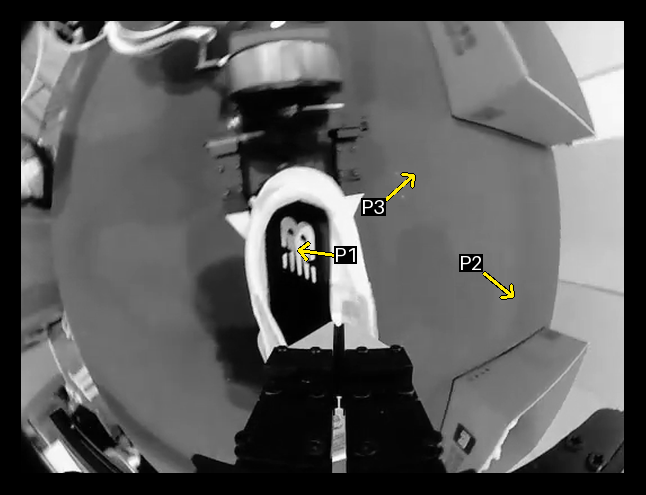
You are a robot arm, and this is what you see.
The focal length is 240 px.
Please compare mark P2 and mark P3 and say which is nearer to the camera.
Mark P3.
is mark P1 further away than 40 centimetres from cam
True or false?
False.
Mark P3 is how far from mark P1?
16.3 centimetres.
